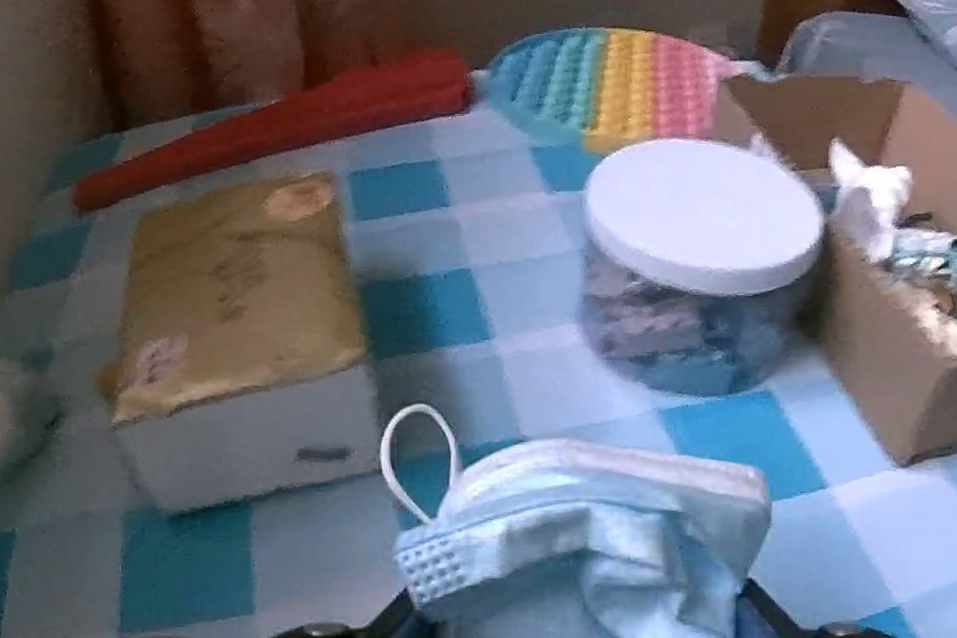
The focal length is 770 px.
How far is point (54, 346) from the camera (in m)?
0.32
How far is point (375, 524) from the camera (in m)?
0.27
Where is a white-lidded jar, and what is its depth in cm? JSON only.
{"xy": [706, 238], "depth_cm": 28.1}
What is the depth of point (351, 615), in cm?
24.2
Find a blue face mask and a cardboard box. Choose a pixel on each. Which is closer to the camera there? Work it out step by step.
Blue face mask: pixel (575, 572), depth ≈ 12.8 cm
Cardboard box: pixel (244, 377), depth ≈ 23.2 cm
Depths: 12.8 < 23.2
Answer: blue face mask
